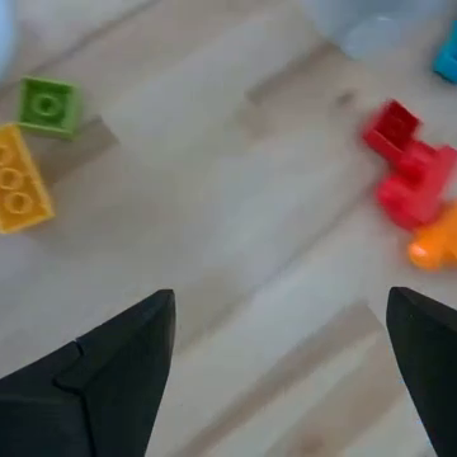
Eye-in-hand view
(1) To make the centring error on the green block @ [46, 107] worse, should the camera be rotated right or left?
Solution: Right.
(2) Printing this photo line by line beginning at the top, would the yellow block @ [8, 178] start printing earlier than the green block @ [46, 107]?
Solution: No.
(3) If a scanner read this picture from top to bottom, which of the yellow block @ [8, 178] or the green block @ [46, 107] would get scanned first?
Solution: The green block.
